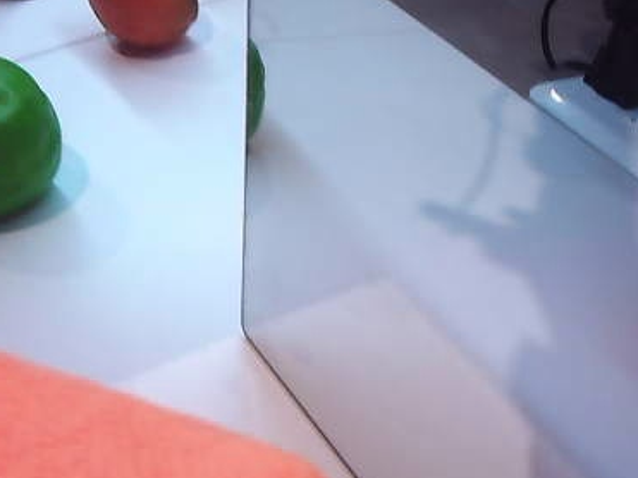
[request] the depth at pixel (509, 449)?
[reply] roughly 21.4 centimetres
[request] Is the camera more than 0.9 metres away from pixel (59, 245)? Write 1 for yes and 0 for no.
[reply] 0
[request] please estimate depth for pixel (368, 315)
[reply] roughly 25.7 centimetres
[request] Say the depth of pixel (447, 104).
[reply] roughly 18.9 centimetres
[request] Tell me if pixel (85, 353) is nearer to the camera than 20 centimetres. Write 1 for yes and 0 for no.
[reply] 0
